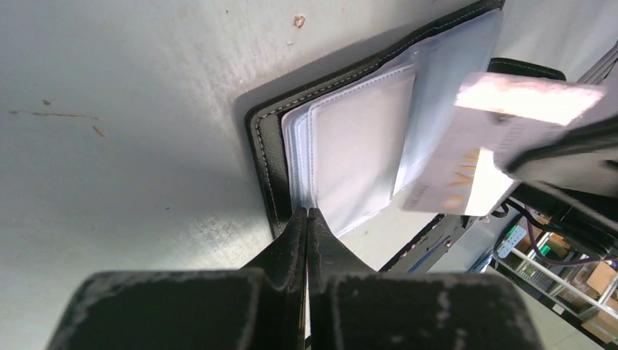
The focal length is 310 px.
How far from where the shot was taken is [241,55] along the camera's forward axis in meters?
0.092

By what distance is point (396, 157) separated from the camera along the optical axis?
172mm

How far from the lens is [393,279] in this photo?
33 millimetres

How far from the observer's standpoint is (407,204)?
239 millimetres

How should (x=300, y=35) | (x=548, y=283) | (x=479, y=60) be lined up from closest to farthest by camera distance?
(x=300, y=35) < (x=479, y=60) < (x=548, y=283)

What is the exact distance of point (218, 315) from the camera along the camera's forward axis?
1.20 inches

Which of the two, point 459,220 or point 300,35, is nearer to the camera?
point 300,35

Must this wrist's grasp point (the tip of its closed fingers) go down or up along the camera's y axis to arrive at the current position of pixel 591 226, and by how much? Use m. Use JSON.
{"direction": "down", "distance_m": 0.035}

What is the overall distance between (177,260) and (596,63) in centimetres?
57.5

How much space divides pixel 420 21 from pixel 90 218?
14.6cm

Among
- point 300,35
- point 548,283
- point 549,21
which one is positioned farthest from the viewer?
point 548,283

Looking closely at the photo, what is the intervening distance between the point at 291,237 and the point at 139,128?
0.181ft

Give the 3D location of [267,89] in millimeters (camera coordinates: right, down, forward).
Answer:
(-14, -29, 105)

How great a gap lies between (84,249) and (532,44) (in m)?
0.306

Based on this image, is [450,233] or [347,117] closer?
[347,117]

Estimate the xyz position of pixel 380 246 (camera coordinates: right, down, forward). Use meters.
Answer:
(0.058, 0.058, 0.262)

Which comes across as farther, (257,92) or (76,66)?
(257,92)

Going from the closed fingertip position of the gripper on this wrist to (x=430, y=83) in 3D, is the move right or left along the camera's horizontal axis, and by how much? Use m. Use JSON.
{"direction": "right", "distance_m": 0.061}

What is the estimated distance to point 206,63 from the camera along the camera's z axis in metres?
0.087

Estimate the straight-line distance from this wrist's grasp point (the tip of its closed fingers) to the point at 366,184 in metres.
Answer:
0.039

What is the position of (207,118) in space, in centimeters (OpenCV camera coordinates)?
(-3.2, -1.8, 9.6)

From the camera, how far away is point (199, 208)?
0.113m

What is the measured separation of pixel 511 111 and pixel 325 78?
0.096m

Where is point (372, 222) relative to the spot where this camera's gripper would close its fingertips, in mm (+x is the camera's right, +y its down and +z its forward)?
(45, 15, 73)

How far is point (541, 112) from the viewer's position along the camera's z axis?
0.470 feet

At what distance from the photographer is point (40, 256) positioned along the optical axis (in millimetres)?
86

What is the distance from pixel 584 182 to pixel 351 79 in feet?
0.410
